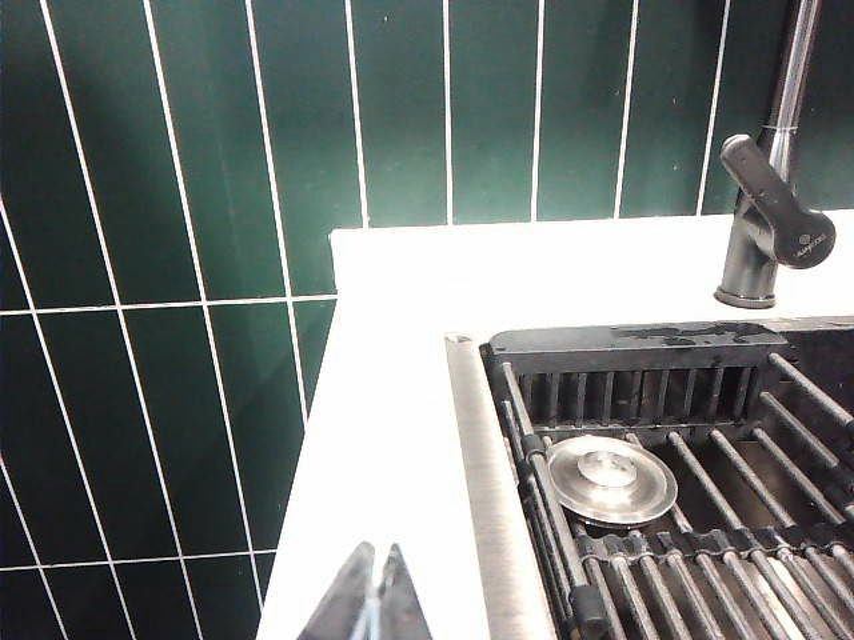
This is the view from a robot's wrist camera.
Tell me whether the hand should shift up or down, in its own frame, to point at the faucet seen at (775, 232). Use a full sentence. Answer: In the gripper frame, pointing straight at the faucet seen at (775, 232) requires the gripper to move down.
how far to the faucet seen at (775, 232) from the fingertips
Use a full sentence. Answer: The faucet seen at (775, 232) sits 42.6 centimeters from the gripper's fingertips.
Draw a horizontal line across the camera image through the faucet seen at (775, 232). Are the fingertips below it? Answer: Yes.
